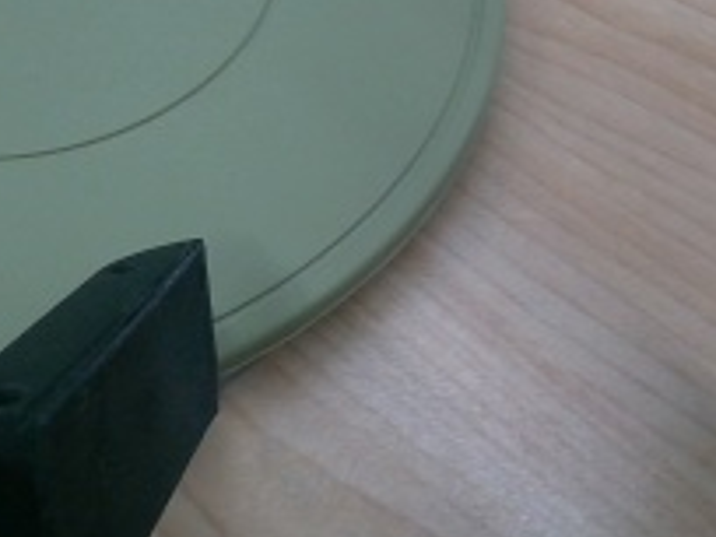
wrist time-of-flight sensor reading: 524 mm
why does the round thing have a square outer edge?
it doesn't, its edge is curved

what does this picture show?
a dark gripper finger is in front of a round, pale green object resting on a light wood-grain surface.

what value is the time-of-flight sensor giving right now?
524 mm

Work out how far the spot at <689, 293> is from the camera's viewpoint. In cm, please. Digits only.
12.3

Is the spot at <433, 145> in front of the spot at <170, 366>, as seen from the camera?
No

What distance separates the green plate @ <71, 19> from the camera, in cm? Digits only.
12.1

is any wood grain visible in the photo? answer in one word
yes

